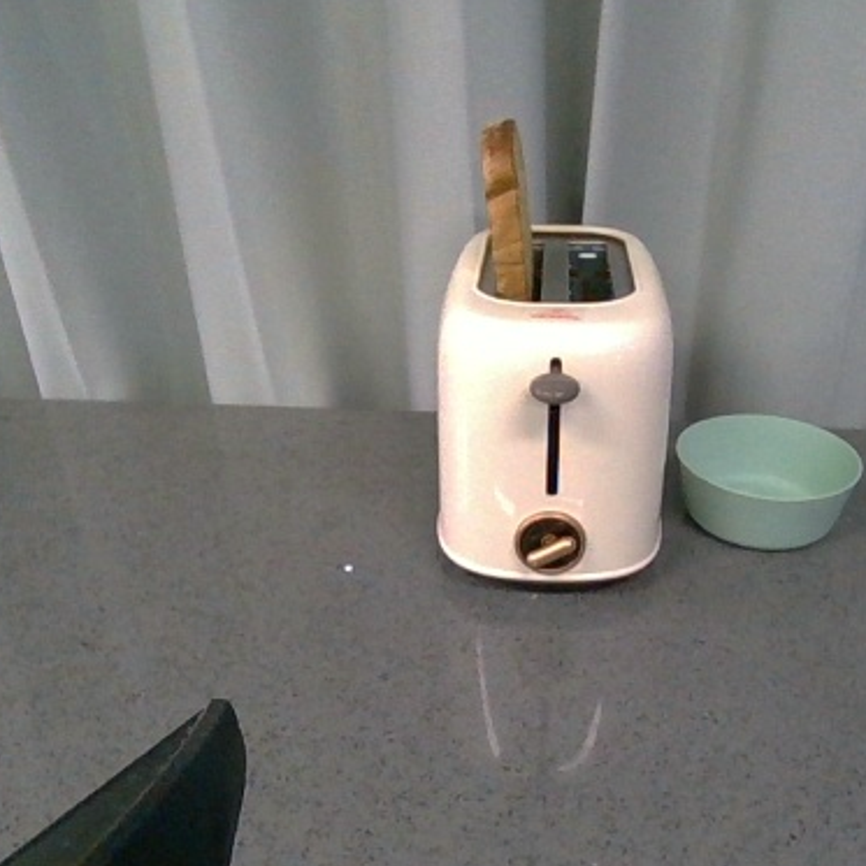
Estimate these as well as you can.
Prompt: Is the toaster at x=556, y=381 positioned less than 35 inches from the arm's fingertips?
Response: Yes.

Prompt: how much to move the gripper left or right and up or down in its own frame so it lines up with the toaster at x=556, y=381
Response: Right 0.3 inches, down 3.5 inches.

